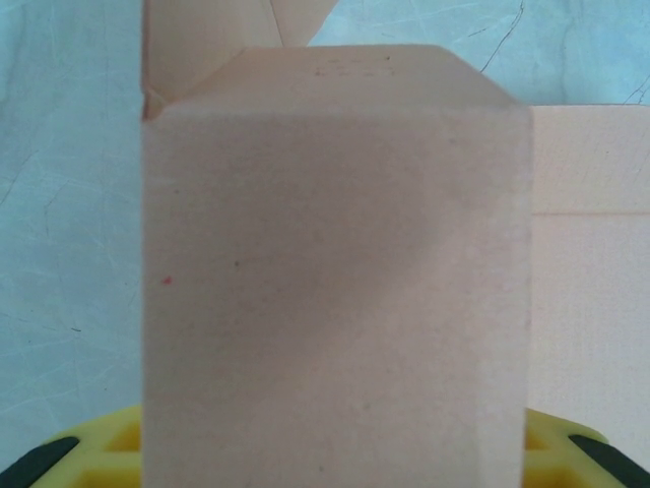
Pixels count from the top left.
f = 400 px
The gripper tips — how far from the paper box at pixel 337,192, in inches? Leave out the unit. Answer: 2.7
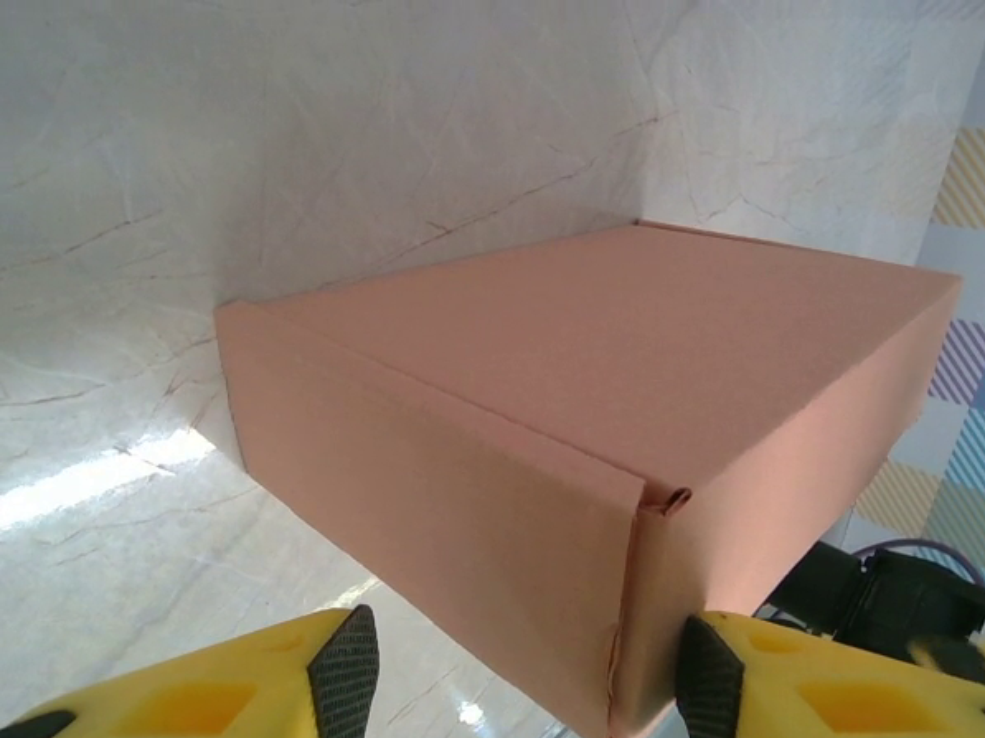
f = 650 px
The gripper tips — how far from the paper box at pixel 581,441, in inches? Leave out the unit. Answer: 1.3
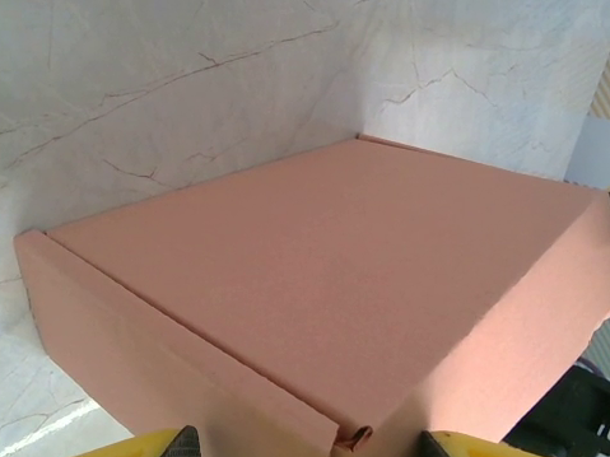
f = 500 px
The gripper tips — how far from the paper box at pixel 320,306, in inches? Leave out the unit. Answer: 1.1
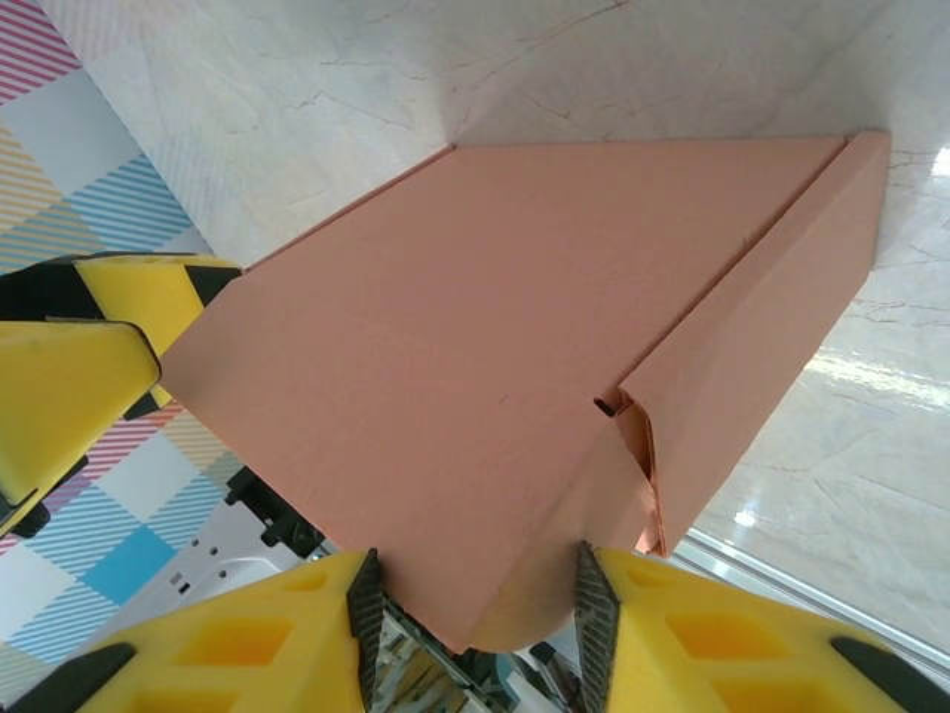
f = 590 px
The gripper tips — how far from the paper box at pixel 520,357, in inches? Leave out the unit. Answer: 1.6
